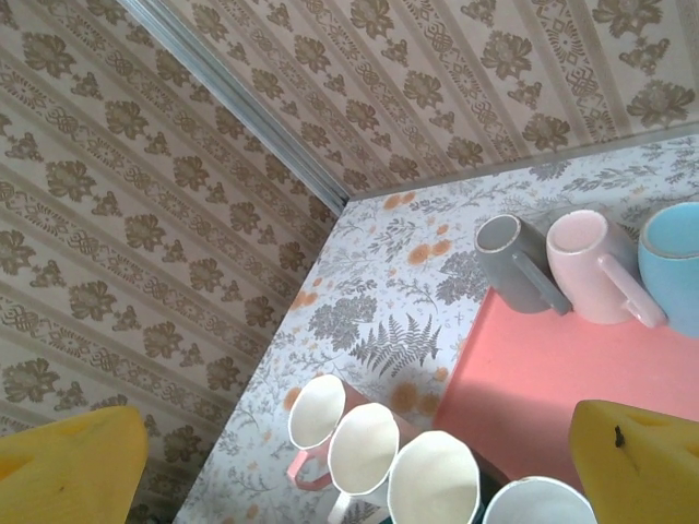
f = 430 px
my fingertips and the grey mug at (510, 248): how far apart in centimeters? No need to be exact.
Looks like 38 centimetres.
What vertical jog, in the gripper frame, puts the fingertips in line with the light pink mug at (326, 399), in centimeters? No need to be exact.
Move 27 centimetres down.
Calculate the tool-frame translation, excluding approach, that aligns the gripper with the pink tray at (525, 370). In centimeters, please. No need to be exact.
Move 19 centimetres right and 22 centimetres down.
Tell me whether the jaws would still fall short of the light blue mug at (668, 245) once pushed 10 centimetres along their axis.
yes
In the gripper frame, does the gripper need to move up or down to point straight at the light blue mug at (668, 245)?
You'd move down.
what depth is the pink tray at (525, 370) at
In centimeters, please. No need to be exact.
About 45 centimetres.
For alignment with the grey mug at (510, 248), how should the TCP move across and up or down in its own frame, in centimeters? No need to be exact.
It's 16 centimetres right and 10 centimetres down.
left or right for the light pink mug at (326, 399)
It's left for the light pink mug at (326, 399).
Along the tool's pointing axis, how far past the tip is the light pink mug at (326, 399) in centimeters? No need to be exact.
Around 29 centimetres forward.
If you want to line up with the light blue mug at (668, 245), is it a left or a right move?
That's right.
